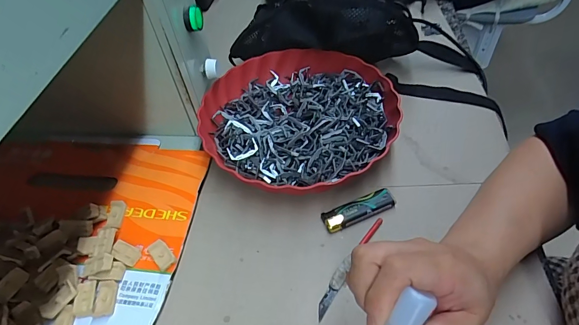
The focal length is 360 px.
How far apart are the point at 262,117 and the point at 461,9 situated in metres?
0.975

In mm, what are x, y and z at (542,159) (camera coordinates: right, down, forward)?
(228, -2, 320)

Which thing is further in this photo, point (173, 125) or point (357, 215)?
point (173, 125)

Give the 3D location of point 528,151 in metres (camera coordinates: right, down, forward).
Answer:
(0.227, -0.010, 0.337)

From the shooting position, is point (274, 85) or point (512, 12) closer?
point (274, 85)

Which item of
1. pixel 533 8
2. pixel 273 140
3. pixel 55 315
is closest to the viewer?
pixel 55 315

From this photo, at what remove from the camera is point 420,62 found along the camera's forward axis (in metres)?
0.529

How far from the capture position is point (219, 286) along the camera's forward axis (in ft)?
1.135

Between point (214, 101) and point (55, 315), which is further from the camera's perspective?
point (214, 101)

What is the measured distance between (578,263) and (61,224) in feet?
1.507

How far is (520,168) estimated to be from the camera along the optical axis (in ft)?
1.070

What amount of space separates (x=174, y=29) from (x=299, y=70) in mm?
193

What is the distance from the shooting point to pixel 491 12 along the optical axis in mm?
1166

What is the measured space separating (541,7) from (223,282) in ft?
4.288

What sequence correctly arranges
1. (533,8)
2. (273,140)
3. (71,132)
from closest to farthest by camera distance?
(273,140)
(71,132)
(533,8)

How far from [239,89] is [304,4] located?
145 mm

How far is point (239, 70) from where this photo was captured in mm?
502

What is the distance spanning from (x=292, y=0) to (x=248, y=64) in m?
0.106

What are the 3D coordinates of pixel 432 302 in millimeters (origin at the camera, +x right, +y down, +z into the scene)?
(79, 78, 197)

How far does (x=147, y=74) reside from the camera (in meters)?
0.398

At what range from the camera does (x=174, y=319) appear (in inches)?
12.71

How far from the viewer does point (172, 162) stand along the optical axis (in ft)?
1.412

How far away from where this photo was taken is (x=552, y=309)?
308 mm
